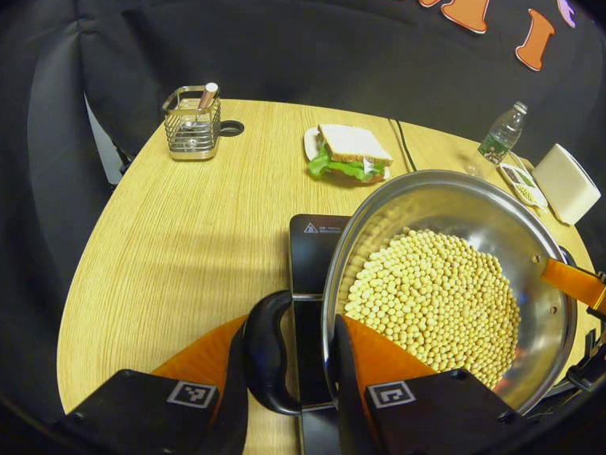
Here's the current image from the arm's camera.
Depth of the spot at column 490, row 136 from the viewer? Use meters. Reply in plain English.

In this image, the depth of the spot at column 490, row 136 is roughly 0.350 meters.

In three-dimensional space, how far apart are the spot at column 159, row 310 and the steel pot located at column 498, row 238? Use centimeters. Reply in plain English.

The distance of the spot at column 159, row 310 from the steel pot located at column 498, row 238 is about 31.6 centimeters.

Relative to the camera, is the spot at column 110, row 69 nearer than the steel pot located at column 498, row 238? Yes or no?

no

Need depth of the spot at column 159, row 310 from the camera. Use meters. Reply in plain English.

The estimated depth of the spot at column 159, row 310 from the camera is 0.169 meters.

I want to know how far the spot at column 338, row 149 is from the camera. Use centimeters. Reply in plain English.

Seen from the camera, the spot at column 338, row 149 lies at a depth of 27.0 centimeters.

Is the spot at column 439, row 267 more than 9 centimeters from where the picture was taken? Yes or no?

yes

